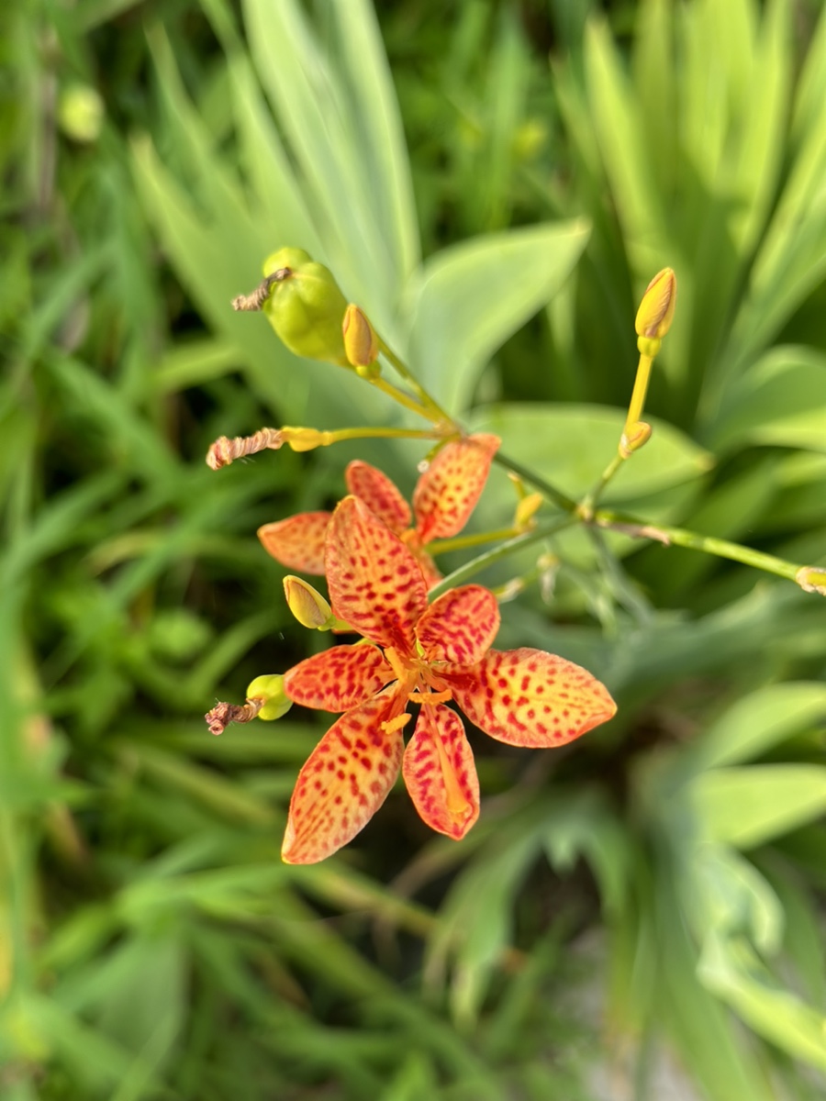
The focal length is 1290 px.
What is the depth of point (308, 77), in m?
0.31
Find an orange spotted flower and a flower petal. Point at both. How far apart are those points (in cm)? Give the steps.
Orange spotted flower: pixel (424, 681), depth ≈ 21.2 cm
Flower petal: pixel (342, 783), depth ≈ 19.6 cm
Offset across the image ≈ 1.9 cm
Depth offset = 21.2 - 19.6 = 1.6 cm
Total distance = √(offset across the image² + depth offset²) = √(1.9² + 1.6²) = 2.5 cm
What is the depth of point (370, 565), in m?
0.20
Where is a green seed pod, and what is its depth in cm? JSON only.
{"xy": [305, 306], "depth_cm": 21.6}
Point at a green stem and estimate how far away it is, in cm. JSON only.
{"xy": [697, 543], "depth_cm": 21.6}
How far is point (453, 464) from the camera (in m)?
0.22
